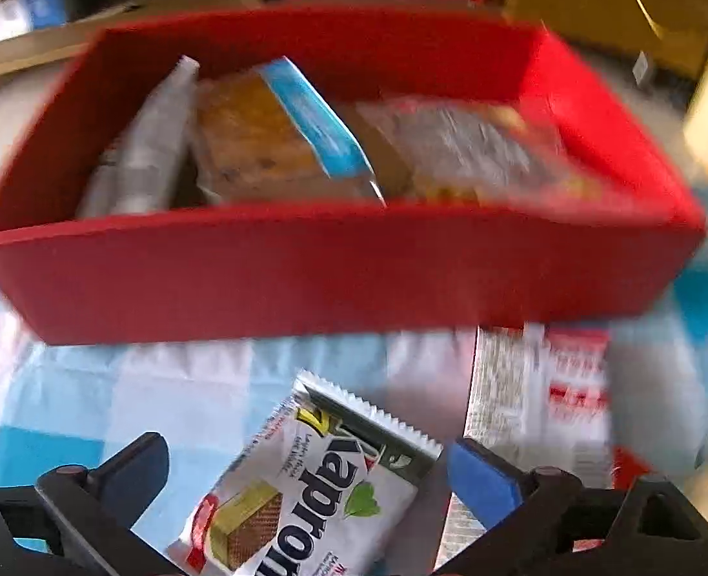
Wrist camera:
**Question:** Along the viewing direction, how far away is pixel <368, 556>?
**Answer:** 12.4 centimetres

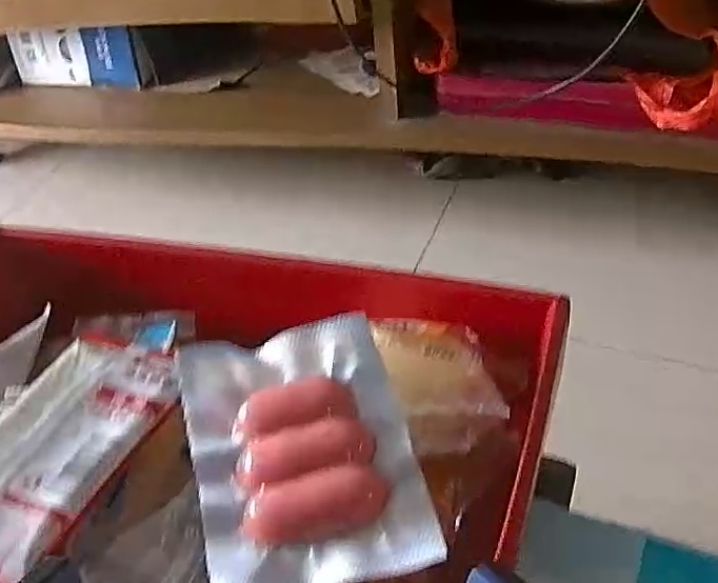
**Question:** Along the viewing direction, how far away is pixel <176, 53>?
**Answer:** 97.1 centimetres

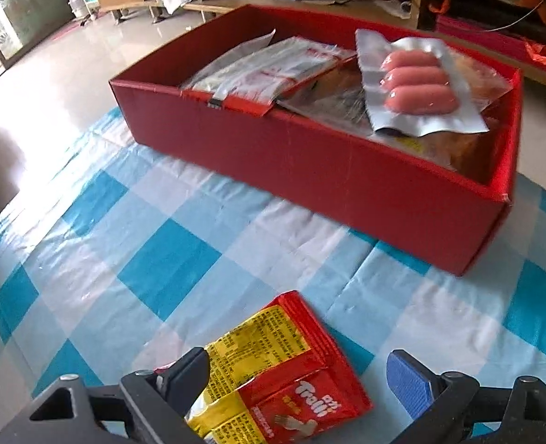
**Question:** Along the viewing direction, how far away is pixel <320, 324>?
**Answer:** 17.5 centimetres

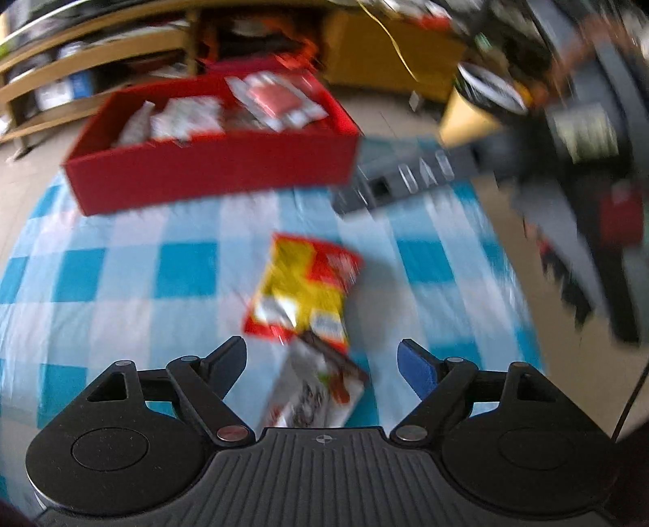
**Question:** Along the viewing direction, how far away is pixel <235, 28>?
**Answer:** 63.8 centimetres

